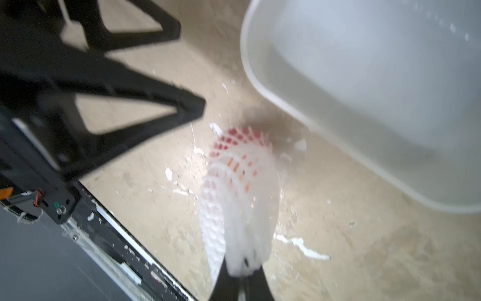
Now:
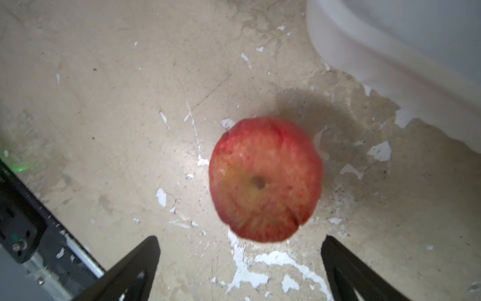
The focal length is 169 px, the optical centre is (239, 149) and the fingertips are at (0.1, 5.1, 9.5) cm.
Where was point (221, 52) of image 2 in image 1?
[209, 81]
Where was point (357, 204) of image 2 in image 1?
[289, 176]
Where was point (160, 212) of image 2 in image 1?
[167, 184]
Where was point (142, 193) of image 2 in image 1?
[154, 171]
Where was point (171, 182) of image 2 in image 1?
[176, 163]
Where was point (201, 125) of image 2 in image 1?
[196, 126]
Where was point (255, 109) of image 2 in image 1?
[230, 117]
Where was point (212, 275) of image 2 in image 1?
[201, 226]
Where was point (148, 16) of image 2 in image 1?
[163, 54]
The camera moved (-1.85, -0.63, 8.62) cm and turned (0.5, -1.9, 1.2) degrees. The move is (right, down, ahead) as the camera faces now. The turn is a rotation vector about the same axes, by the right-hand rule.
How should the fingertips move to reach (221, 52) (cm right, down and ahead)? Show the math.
Same point in image 1: (209, 81)
Lens distortion: small
With the camera's turn undone = (209, 81) rotated by (-0.5, 1.9, -1.2) degrees = (213, 84)
Disparity in y = 84 - 52 = 32 px
Pixels from centre = 84 - 149 = -65 px
Depth = (focal length * move down - pixels from centre * move ahead) / disparity = (169 * (-0.63) - (-65) * 8.62) / 32 = (-106.47 - (-560.3)) / 32 = 453.83 / 32 = 14.2 cm
Right of the camera ~ -1.5 cm
Down from the camera ~ -7.6 cm
Offset = (right, down, depth) - fingertips = (-1.5, -7.6, 14.2) - (0.1, 5.1, 9.5) = (-1.6, -12.7, 4.7) cm
Between the fingers? no
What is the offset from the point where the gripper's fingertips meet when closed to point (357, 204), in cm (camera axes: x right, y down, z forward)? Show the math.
Same point in image 1: (289, 176)
Lens distortion: small
With the camera's turn undone = (289, 176) rotated by (-0.5, 1.9, -1.2) degrees = (296, 177)
Disparity in x = 296 - 357 = -61 px
Pixels from centre = 296 - 239 = 57 px
Depth = (focal length * move right - pixels from centre * move ahead) / disparity = (169 * (-1.85) - 57 * 8.62) / (-61) = (-312.65 - 491.34) / (-61) = -803.99 / (-61) = 13.2 cm
Right of the camera ~ 9.2 cm
Down from the camera ~ 3.9 cm
Offset = (right, down, depth) - fingertips = (9.2, 3.9, 13.2) - (0.1, 5.1, 9.5) = (9.1, -1.2, 3.7) cm
Between the fingers? no
